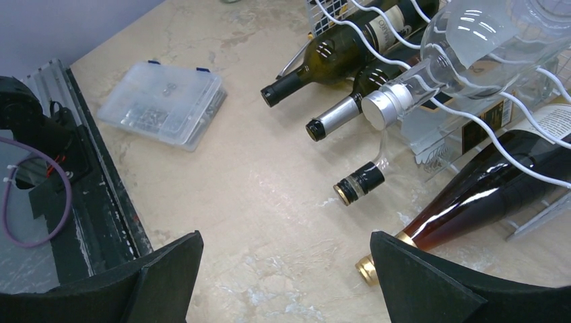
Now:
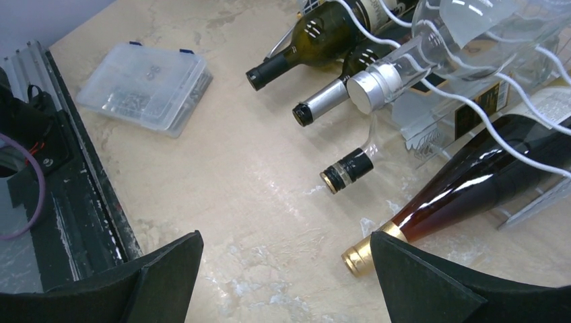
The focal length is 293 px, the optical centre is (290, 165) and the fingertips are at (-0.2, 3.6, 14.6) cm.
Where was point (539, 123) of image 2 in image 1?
[543, 138]
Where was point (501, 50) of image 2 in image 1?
[504, 70]
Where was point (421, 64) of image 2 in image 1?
[430, 84]
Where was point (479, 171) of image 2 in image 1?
[487, 184]
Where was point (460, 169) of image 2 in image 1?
[468, 182]
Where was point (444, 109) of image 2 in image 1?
[452, 125]
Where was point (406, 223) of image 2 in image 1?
[417, 234]
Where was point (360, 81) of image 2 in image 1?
[375, 100]
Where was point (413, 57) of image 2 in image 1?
[421, 77]
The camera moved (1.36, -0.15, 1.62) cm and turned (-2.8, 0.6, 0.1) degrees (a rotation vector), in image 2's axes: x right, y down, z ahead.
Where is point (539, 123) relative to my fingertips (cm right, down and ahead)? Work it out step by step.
In image 1: (543, 138)
Lens distortion: small
With the camera's turn undone = (543, 138) rotated by (2.8, -0.6, -0.1) degrees = (539, 123)
Shift in x = 539 − 539 = 0 px, too small to triangulate
Depth ≈ 26.2 cm
Right of the camera ≈ 22.6 cm
Down from the camera ≈ -3.8 cm
From the fingertips = (right, down, depth) − fingertips = (22.6, -3.8, 26.2) − (-0.2, 3.6, 14.6) = (22.8, -7.4, 11.6) cm
Is that point where the fingertips would close? no
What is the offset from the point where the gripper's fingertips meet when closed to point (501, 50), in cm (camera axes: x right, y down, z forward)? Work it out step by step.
In image 1: (504, 70)
Lens distortion: small
With the camera's turn undone = (504, 70) rotated by (2.8, -0.6, -0.1) degrees = (503, 54)
Shift in y = 54 − 50 = 4 px, too small to triangulate
Depth ≈ 22.9 cm
Right of the camera ≈ 16.7 cm
Down from the camera ≈ -9.1 cm
From the fingertips = (right, down, depth) − fingertips = (16.7, -9.1, 22.9) − (-0.2, 3.6, 14.6) = (16.9, -12.7, 8.3) cm
Is that point where the fingertips would close? no
